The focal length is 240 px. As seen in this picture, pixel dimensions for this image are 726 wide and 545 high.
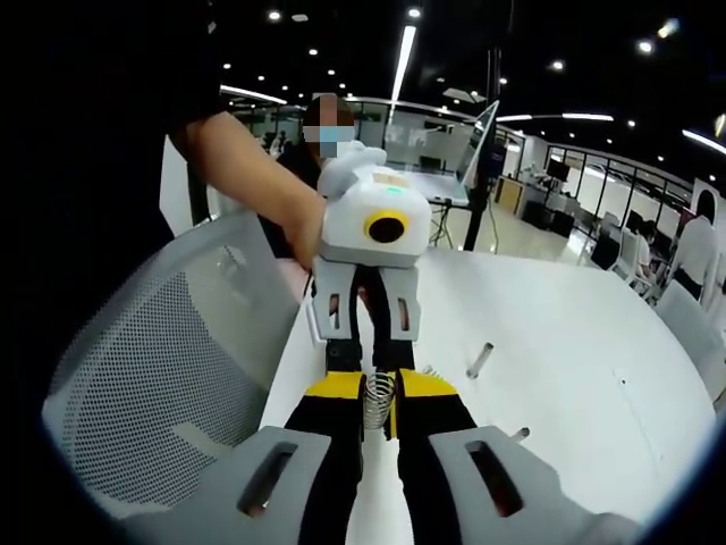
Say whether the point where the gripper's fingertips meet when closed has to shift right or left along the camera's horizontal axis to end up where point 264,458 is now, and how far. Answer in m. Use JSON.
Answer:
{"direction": "left", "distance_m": 0.032}

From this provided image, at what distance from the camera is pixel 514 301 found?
44.1 cm

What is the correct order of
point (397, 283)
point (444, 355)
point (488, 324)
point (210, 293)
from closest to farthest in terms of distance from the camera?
1. point (397, 283)
2. point (210, 293)
3. point (444, 355)
4. point (488, 324)

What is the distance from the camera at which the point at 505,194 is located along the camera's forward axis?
455.0 centimetres

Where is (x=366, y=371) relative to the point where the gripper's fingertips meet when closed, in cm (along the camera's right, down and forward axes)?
(-1.0, 6.4, 15.2)

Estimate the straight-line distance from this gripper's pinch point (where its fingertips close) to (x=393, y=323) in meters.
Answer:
0.048

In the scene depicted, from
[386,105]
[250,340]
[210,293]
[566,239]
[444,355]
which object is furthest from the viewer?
[386,105]

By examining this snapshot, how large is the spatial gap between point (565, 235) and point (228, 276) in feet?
18.518

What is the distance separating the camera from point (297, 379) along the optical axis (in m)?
0.254

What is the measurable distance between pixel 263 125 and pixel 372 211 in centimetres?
600.5

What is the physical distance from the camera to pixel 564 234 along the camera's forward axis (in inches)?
152.72

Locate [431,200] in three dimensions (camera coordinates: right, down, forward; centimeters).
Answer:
(13.1, -15.2, 50.5)

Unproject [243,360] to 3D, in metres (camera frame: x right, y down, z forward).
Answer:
(-0.150, 0.106, 0.239)

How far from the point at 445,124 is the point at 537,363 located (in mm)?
5950

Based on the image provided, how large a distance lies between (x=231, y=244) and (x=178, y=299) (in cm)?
10.6

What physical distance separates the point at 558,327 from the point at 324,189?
49.1 centimetres

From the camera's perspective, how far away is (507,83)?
10.728 feet

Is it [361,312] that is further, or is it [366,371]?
[361,312]

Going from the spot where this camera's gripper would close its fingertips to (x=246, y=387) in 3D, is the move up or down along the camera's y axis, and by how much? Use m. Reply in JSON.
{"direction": "down", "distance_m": 0.075}

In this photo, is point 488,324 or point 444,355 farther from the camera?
point 488,324

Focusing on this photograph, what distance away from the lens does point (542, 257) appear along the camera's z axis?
2.813 metres

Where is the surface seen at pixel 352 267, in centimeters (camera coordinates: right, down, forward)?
(-1.4, -0.2, 17.7)

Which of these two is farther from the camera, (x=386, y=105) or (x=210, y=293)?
(x=386, y=105)

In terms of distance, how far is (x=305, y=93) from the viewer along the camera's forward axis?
4379 mm

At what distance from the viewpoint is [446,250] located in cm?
62.9

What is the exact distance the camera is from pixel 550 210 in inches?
152.12
